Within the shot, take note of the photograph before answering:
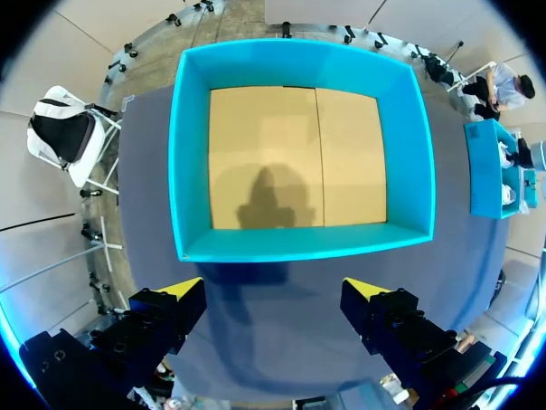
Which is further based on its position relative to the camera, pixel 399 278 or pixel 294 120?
pixel 399 278

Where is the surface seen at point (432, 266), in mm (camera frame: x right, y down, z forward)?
(451, 171, 379)

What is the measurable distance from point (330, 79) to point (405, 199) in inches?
10.34

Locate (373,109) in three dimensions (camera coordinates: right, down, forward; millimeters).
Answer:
(217, -208, 334)

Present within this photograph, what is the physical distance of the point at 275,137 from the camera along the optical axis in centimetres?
33.6

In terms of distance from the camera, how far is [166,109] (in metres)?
0.329

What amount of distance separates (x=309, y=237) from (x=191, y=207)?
17.7cm

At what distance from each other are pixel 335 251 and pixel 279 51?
29.2 centimetres

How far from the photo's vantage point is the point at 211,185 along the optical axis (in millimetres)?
340

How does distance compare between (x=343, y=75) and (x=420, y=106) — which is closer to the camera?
(x=420, y=106)

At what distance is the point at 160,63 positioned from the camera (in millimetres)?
1065

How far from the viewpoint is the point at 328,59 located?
0.232 m

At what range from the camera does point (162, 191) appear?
1.122 ft

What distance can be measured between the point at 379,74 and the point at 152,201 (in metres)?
0.506

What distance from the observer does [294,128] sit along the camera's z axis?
335mm

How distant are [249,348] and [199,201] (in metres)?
0.377

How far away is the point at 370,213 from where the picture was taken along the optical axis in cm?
35.2

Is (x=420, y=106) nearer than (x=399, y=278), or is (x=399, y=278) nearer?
(x=420, y=106)

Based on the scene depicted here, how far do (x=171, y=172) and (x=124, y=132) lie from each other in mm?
298

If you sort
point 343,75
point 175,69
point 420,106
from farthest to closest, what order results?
point 175,69 > point 343,75 > point 420,106

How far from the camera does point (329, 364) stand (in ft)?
1.285

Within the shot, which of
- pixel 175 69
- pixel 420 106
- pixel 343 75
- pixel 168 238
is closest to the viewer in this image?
pixel 420 106

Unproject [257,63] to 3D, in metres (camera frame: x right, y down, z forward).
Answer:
(-0.026, -0.230, 0.250)
